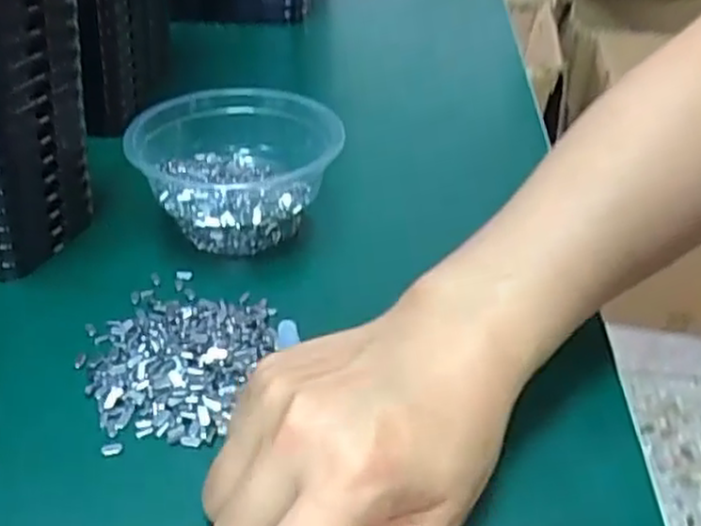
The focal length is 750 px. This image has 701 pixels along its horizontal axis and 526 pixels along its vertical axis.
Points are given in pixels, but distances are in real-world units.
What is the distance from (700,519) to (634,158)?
1.08 meters

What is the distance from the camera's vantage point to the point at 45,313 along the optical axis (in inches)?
13.47

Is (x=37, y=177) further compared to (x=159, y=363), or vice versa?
(x=37, y=177)

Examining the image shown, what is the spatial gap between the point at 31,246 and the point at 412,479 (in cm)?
24.1

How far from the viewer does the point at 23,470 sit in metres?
0.30

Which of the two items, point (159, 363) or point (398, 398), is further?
point (159, 363)

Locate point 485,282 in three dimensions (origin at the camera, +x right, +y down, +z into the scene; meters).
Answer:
(0.049, 0.007, 0.282)

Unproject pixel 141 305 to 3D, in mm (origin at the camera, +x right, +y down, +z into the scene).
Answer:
(-99, 20, 348)

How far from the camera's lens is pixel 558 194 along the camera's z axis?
313mm

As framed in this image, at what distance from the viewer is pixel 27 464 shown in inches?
11.96

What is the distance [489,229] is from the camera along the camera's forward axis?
1.017 feet

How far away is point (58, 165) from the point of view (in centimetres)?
36.3

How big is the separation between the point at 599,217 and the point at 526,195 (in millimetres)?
30

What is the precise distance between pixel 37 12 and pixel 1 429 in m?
0.18

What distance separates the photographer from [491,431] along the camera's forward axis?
25.3 cm

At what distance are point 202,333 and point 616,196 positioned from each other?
0.587ft

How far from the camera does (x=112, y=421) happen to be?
0.958 feet

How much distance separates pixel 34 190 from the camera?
355 mm

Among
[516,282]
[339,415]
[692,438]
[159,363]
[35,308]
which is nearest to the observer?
[339,415]

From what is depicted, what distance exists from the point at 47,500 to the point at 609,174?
10.45 inches

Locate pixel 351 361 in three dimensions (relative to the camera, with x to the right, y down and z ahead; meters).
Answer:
(0.000, 0.033, 0.251)

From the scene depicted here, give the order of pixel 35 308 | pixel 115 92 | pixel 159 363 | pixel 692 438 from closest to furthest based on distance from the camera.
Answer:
pixel 159 363, pixel 35 308, pixel 115 92, pixel 692 438

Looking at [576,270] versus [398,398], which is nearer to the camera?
[398,398]
